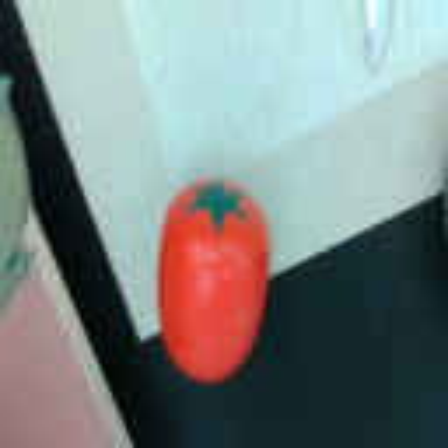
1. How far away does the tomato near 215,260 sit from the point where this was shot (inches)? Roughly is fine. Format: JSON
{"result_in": 6}
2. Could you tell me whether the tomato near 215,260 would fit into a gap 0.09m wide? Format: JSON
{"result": true}
